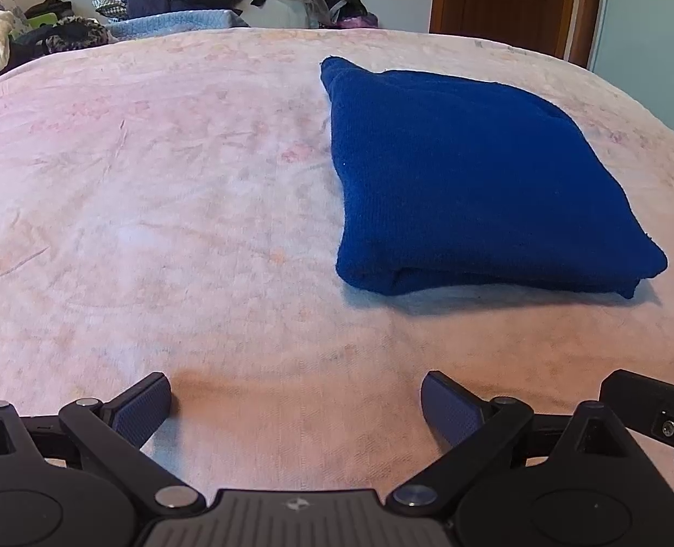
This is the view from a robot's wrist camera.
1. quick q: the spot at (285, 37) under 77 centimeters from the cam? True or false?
true
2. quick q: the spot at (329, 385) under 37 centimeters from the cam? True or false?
true
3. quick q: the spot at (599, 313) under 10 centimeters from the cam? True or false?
false
